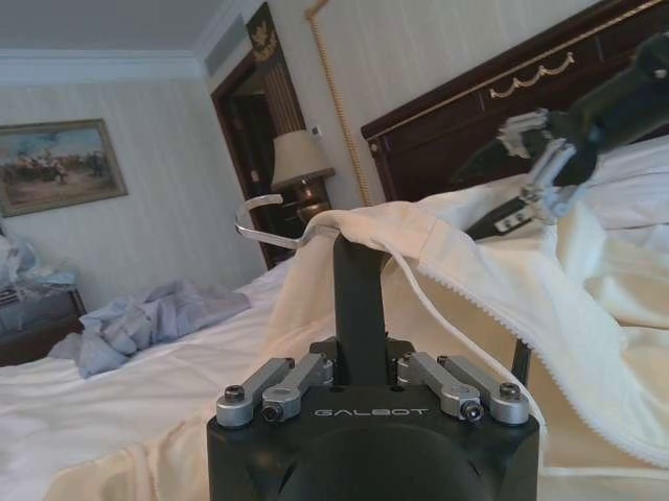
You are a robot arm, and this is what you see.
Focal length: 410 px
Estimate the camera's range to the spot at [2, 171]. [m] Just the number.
2.72

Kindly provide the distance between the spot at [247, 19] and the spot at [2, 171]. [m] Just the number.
1.96

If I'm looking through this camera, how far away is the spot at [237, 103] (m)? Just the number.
3.65

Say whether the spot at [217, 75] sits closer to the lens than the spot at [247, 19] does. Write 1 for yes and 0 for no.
0

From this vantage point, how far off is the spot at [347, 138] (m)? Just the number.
2.58

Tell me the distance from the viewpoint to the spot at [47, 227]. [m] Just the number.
2.84

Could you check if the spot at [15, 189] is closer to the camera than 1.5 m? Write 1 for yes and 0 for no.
0

